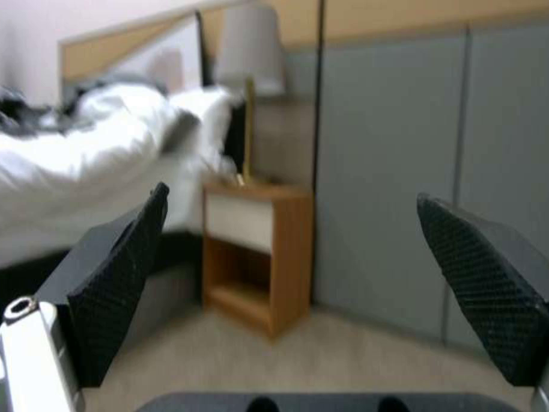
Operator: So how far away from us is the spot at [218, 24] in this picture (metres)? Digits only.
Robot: 1.493
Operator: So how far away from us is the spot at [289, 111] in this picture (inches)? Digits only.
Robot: 55.1
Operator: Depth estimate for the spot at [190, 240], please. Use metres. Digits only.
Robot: 1.293
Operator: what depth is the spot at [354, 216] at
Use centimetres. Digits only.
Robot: 128.9
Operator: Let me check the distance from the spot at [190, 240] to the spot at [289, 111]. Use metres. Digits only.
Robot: 0.644
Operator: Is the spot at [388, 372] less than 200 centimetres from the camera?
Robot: yes
